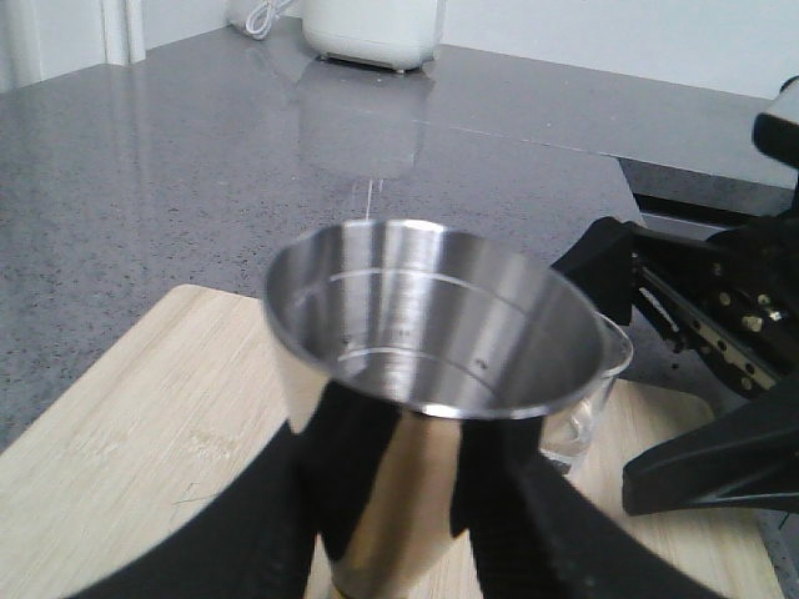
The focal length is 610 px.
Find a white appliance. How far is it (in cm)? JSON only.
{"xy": [376, 25], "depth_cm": 87.1}
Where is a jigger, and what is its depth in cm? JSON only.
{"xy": [431, 362], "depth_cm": 10.8}
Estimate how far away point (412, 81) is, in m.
0.903
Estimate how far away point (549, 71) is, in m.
1.119
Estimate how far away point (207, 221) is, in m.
0.435
